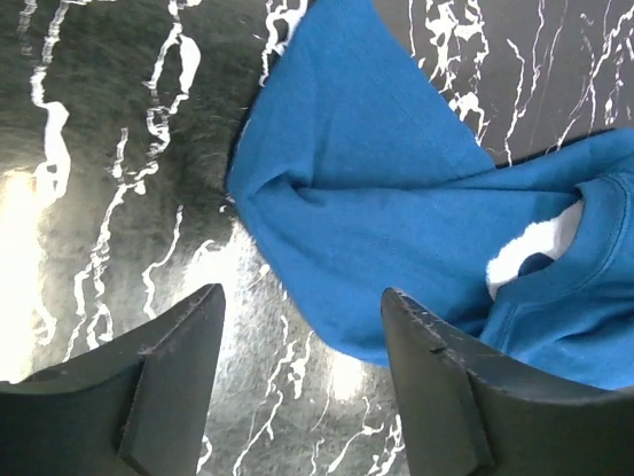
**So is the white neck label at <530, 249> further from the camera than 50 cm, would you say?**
no

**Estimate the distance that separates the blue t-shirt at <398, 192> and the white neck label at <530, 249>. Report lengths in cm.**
12.1 cm

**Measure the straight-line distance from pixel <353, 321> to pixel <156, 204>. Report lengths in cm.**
14.1 cm

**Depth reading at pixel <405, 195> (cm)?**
26.7 cm

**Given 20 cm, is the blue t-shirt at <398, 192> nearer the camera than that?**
no

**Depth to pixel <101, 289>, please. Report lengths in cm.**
23.5 cm

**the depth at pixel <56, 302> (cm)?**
22.8 cm

